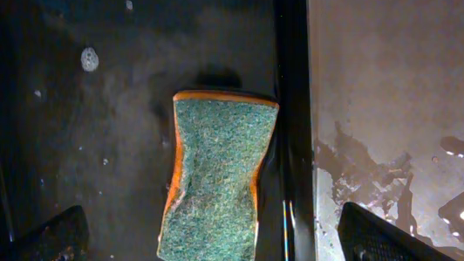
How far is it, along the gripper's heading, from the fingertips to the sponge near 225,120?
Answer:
roughly 57 millimeters
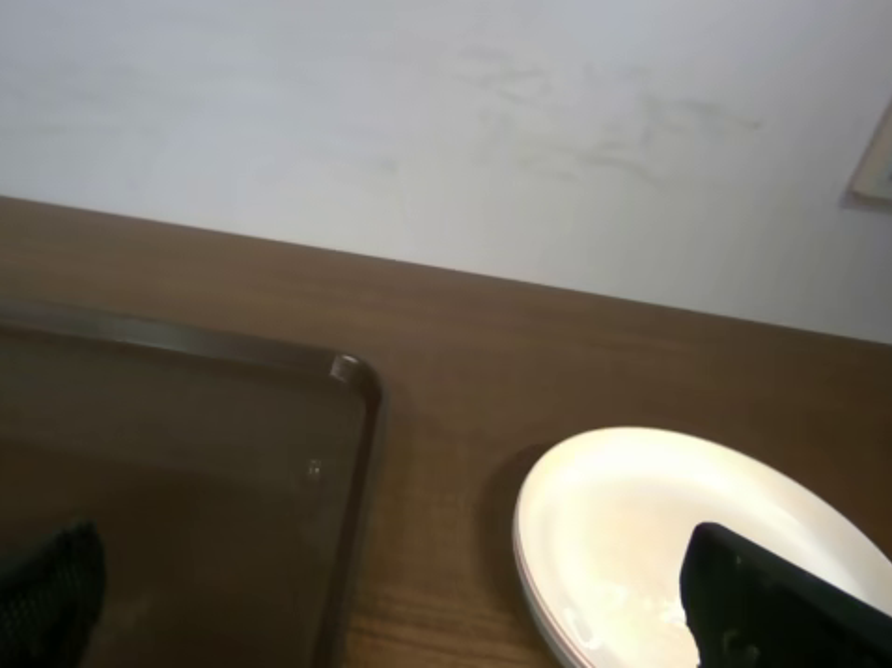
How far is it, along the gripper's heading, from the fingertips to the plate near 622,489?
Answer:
roughly 208 millimeters
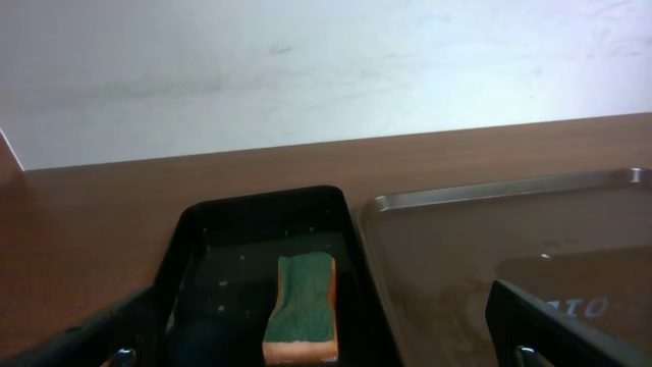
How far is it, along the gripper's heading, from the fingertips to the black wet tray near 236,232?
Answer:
roughly 258 millimeters
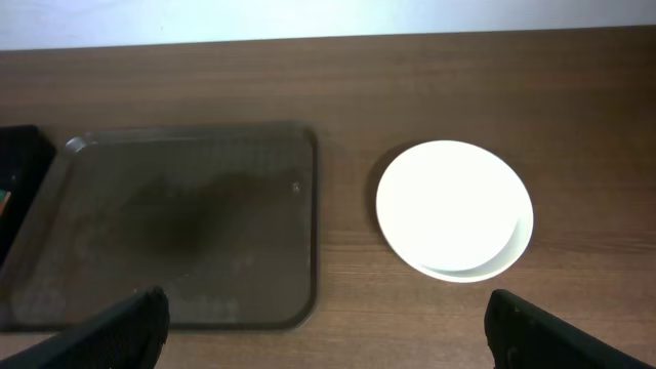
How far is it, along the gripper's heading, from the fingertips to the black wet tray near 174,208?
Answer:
roughly 334 millimeters
